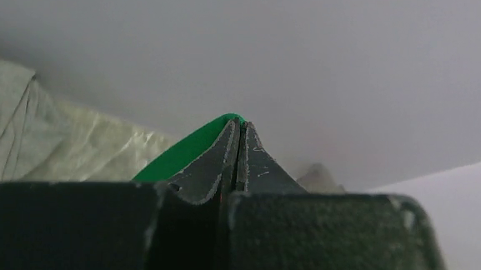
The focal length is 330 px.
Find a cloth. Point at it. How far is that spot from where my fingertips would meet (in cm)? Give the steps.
Where the fingertips would meet: pixel (242, 128), depth ~ 14.9 cm
Cloth: pixel (29, 127), depth ~ 40.6 cm
Ahead = object depth - fingertip depth = 40.6 - 14.9 = 25.7 cm
Right of the fingertips ~ -27.8 cm
Down from the fingertips ~ 2.9 cm
Straight-line distance = sqrt(ahead**2 + right**2 + down**2) = sqrt(25.7**2 + (-27.8)**2 + 2.9**2) = 38.0 cm
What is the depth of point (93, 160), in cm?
52.4
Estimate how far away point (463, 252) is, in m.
0.770
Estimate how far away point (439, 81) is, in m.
0.530
